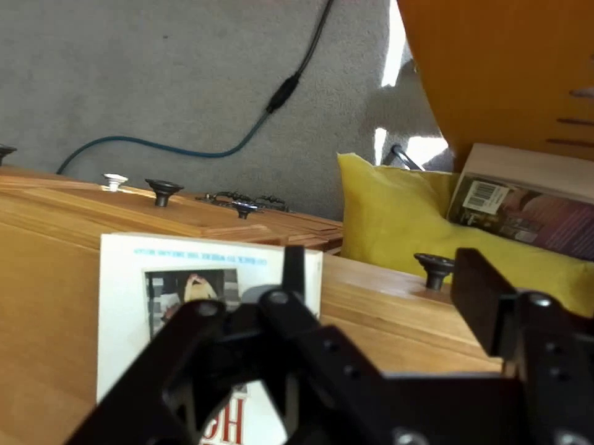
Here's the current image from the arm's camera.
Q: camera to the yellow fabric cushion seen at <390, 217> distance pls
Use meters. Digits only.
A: 0.449
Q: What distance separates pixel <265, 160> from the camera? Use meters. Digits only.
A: 1.019
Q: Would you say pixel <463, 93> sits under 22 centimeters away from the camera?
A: Nope
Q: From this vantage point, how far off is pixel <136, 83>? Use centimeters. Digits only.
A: 114.1
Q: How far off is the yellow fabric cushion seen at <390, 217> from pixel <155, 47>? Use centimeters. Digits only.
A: 91.2
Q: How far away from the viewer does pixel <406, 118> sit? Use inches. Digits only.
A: 36.0
